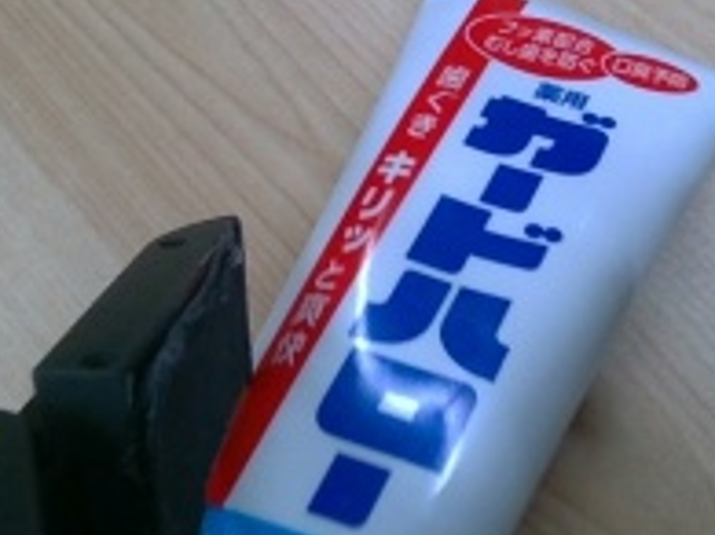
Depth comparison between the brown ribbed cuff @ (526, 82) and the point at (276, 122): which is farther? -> I can't spot any brown ribbed cuff.
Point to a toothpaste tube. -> (478, 335)
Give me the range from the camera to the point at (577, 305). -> 4.3 in
